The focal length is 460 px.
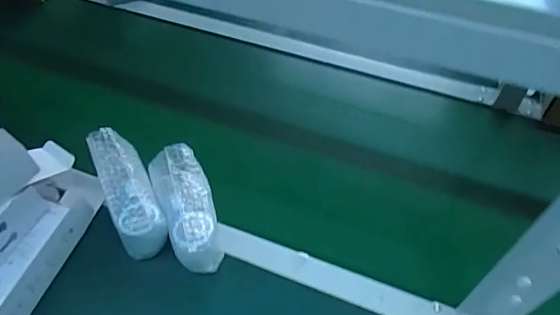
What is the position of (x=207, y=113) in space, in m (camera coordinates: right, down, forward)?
(-0.136, -0.084, 0.877)

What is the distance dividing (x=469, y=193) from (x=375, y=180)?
15.2cm

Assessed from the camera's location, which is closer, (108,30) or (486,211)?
(486,211)

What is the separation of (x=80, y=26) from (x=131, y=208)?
1.890ft

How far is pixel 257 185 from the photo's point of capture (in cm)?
84.4

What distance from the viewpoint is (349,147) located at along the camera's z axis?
0.79 metres

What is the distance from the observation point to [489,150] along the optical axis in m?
0.87

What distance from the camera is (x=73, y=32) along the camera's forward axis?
41.23 inches

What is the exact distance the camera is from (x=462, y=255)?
0.77 m

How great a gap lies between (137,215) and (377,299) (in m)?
0.36

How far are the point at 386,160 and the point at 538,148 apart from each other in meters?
0.30

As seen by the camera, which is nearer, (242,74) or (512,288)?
(512,288)

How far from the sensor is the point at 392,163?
780 millimetres

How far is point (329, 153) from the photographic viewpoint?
2.627 ft

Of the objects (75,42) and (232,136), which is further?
(75,42)

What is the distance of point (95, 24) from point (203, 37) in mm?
269

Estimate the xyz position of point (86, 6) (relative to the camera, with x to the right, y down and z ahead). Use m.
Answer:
(-0.432, -0.337, 1.039)

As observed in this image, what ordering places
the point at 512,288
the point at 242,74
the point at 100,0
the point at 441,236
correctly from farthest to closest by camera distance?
1. the point at 100,0
2. the point at 242,74
3. the point at 441,236
4. the point at 512,288

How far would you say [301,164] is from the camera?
0.81m

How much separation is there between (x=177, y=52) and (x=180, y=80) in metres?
0.08

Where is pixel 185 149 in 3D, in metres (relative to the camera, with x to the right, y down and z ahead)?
(-0.147, -0.013, 0.722)

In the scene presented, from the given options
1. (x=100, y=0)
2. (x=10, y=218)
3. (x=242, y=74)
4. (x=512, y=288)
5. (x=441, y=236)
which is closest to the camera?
(x=512, y=288)

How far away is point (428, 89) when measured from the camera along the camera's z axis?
2.671ft
